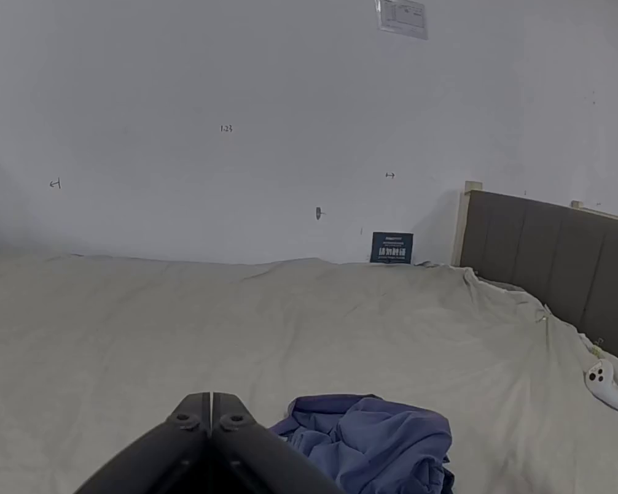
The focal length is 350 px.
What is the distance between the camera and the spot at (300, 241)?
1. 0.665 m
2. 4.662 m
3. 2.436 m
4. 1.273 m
4
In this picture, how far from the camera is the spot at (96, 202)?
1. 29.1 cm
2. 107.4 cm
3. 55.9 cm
2
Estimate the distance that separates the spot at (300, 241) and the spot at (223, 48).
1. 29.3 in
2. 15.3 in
1
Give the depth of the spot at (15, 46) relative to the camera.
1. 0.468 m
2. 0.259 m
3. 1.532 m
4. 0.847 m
4
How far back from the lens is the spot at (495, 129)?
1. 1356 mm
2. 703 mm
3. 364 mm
1
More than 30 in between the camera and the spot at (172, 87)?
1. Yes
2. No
1
